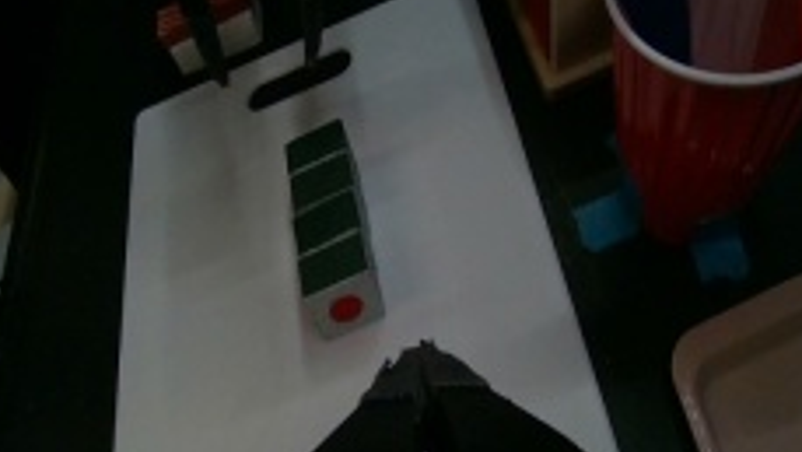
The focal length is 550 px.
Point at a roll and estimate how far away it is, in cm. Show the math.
Pixel: (330, 229)
Edges: (295, 236), (367, 222)
Apparent size = sqrt((367 - 295)^2 + (236 - 222)^2) = 73 px
True size: about 4.0 cm
Distance from the camera = focal length * true size / apparent size = 550 * 4.0 / 73 = 30.1 cm
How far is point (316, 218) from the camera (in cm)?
29.8
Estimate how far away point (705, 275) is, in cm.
27.7
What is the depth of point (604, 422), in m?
0.259
